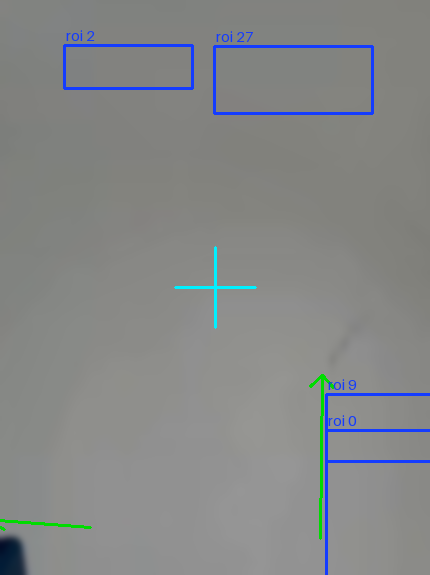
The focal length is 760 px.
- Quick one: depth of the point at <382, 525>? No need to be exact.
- 310mm
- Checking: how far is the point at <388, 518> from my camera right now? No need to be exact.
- 311mm
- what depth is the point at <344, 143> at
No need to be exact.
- 390mm
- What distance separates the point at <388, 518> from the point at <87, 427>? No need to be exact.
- 134mm
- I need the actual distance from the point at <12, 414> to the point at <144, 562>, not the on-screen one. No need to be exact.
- 84mm
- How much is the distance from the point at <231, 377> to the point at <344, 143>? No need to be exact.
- 140mm
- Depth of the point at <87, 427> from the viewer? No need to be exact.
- 324mm
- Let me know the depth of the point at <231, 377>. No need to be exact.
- 334mm
